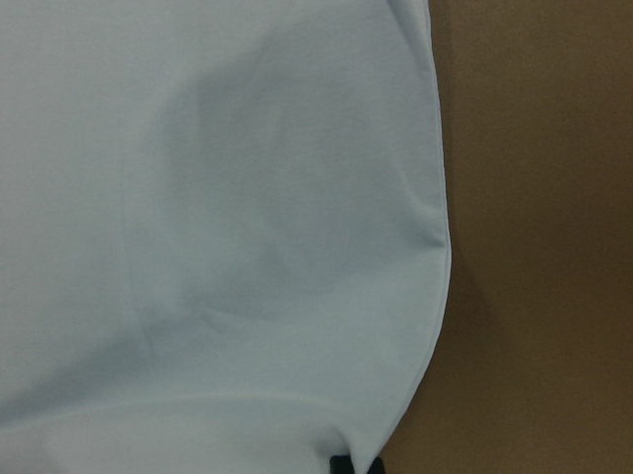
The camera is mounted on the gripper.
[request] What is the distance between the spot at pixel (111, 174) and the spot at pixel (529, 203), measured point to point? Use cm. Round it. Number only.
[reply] 24
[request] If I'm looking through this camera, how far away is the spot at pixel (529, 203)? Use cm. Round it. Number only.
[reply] 24
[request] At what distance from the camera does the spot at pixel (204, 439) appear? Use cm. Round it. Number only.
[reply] 25
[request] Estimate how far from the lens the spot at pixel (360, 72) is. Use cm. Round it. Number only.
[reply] 26
